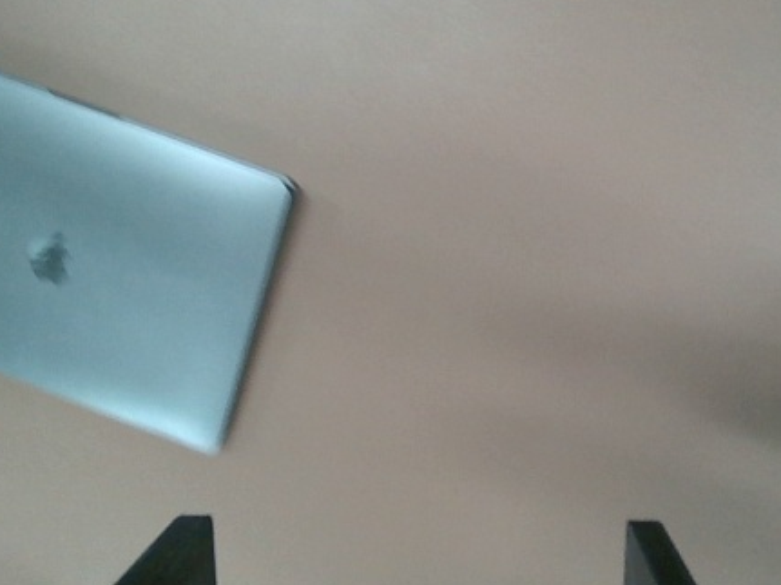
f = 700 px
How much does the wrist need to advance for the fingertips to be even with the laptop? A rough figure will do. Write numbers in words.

thirty-four centimetres

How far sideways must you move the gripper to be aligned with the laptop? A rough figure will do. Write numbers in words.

left by twenty-six centimetres

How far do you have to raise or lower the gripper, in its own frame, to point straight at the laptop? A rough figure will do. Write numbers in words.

up by four centimetres

